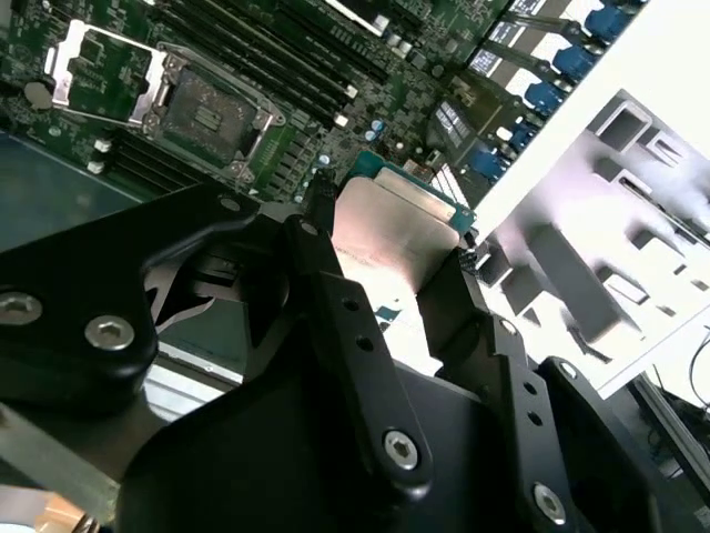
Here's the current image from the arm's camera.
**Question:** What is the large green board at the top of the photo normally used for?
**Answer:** It connects a computer's electronic parts so they can work together.

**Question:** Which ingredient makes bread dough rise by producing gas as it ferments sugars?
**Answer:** Yeast

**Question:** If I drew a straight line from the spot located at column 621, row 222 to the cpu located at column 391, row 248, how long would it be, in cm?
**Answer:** 35.0

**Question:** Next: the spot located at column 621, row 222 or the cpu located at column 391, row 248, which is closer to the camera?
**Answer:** cpu

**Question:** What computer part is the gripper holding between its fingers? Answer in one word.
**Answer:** CPU

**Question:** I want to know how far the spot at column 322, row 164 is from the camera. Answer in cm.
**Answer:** 35.5

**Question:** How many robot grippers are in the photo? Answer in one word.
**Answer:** One

